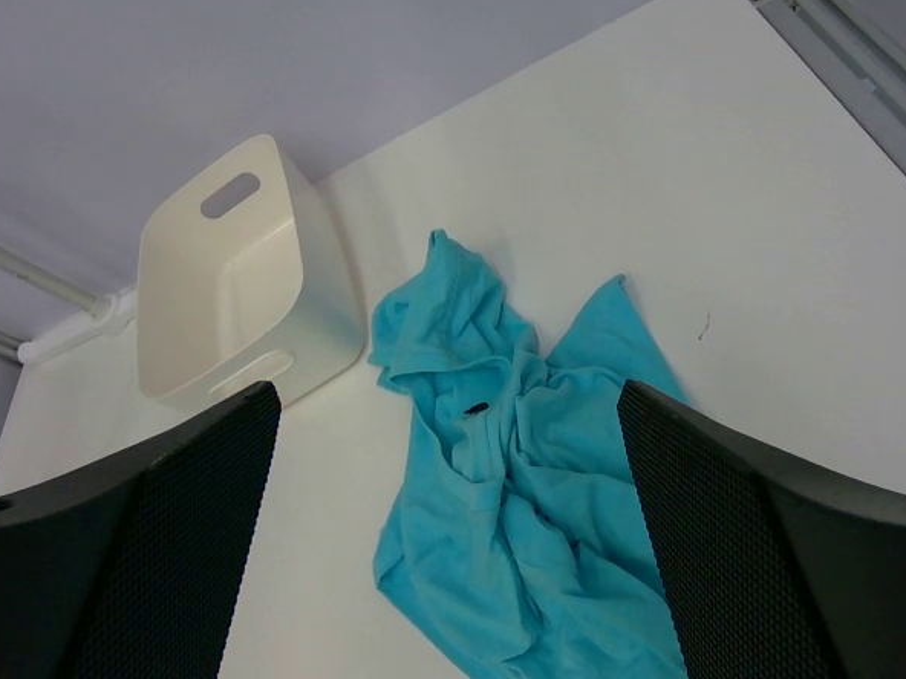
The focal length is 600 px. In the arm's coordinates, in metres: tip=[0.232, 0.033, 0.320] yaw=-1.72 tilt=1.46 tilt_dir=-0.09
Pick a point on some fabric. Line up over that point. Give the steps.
Fabric: at (514, 555)
Where the gripper would land: (677, 583)
Offset right in the picture: about -0.084 m
Offset up in the picture: about 0.015 m
Picture right, in the arm's axes = (cos(yaw), sin(yaw)) = (cos(-1.72), sin(-1.72)) = (-0.149, -0.989)
Picture up, in the arm's axes = (-sin(yaw), cos(yaw)) = (0.989, -0.149)
Move = offset right * picture right + offset up * picture up = -0.084 * (-0.149, -0.989) + 0.015 * (0.989, -0.149) = (0.027, 0.081) m
New position = tip + move = (0.232, 0.033) + (0.027, 0.081) = (0.259, 0.114) m
Length of the move = sqrt(0.027^2 + 0.081^2) = 0.085 m
Lined up before moving (within 0.02 m)? 0.085 >= 0.02, so no
